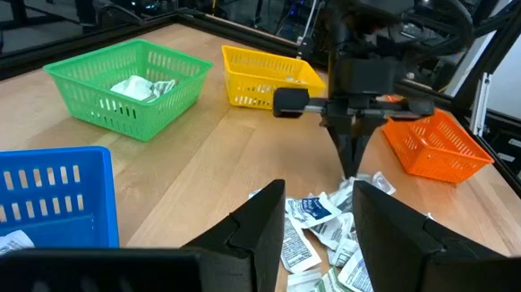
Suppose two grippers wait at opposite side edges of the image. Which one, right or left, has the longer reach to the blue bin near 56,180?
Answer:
Right
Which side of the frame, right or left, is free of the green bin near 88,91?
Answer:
Right
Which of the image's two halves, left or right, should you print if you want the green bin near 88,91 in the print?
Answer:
Left
